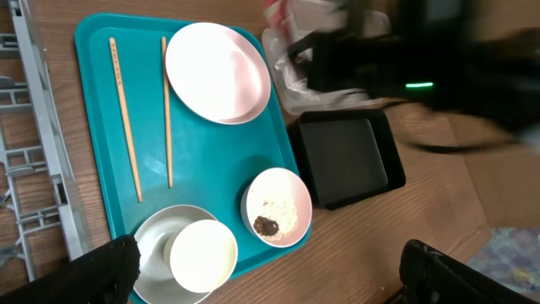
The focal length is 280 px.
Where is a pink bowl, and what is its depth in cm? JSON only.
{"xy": [276, 178], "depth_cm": 45.3}
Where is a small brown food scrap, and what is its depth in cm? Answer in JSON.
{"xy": [265, 226], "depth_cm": 42.7}
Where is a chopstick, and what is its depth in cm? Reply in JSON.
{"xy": [111, 39], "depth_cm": 39.6}
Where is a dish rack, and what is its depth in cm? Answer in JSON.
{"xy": [62, 214], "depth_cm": 24.0}
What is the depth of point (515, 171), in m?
0.780
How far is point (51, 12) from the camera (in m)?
0.371
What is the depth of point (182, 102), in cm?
43.2
